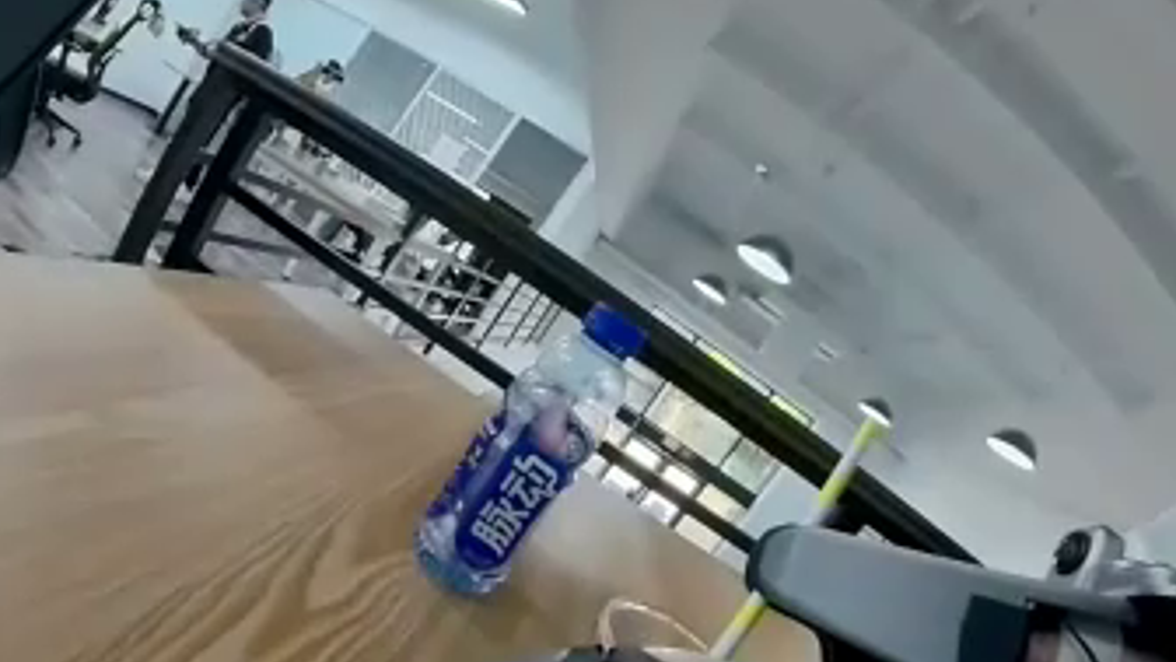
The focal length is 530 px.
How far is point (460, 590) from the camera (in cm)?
34.2
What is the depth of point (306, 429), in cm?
39.9
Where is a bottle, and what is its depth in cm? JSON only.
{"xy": [519, 478], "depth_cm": 32.4}
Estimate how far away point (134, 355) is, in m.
0.315
